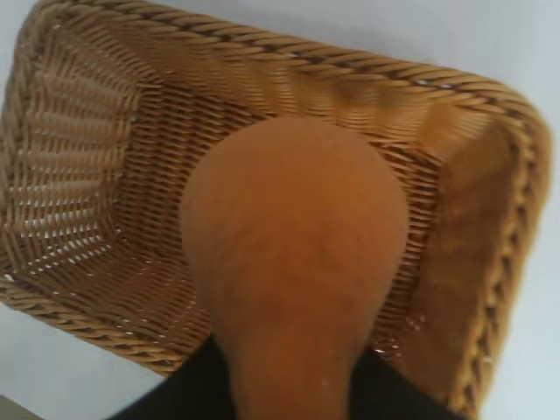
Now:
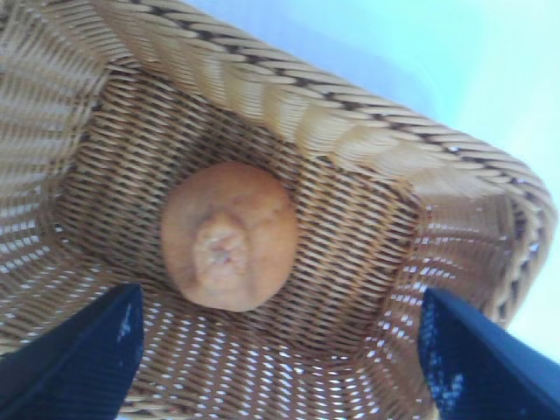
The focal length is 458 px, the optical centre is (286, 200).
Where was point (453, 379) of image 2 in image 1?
on the gripper
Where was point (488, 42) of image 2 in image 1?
out of view
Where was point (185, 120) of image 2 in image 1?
[205, 119]
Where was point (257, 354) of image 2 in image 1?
hidden
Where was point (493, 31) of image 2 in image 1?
out of view
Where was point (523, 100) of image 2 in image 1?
out of view
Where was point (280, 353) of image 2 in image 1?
hidden
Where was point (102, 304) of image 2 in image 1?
on the gripper
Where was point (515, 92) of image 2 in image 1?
out of view
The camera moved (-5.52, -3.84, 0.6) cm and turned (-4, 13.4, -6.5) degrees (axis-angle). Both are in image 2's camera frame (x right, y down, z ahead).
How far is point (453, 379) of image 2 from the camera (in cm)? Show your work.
Same point in image 1: it moves with the camera, so can't triangulate
Depth by eye: about 10.6 cm
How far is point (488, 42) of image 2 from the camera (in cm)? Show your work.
Same point in image 1: out of view, so can't triangulate
Depth by eye: about 28.0 cm
